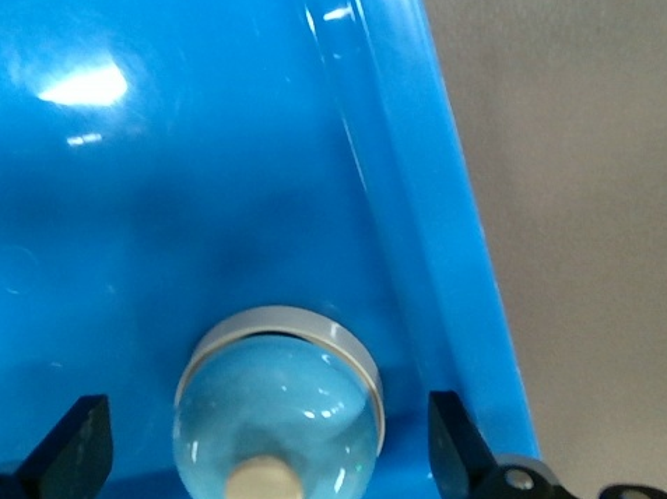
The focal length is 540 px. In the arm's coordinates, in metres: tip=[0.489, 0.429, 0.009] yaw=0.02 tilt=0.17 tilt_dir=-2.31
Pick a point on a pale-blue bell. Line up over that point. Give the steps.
Pale-blue bell: at (277, 435)
Where the gripper would land: (269, 403)
Gap right in the picture ≈ 0.007 m
Gap up in the picture ≈ 0.011 m (measured parallel to the ground, though from here the point appears below the landing spot)
Picture right, in the arm's axes = (cos(yaw), sin(yaw)) = (cos(0.02), sin(0.02)) = (1.000, 0.020)
Picture up, in the arm's axes = (-sin(yaw), cos(yaw)) = (-0.020, 1.000)
Move = gap right · picture right + gap up · picture up = 0.007 · (1.000, 0.020) + 0.011 · (-0.020, 1.000) = (0.007, 0.011) m
Target = tip + move = (0.489, 0.429) + (0.007, 0.011) = (0.496, 0.440) m
Length of the move = √(0.007² + 0.011²) = 0.013 m
Lined up before moving (within 0.02 m)? 0.013 < 0.02, so yes
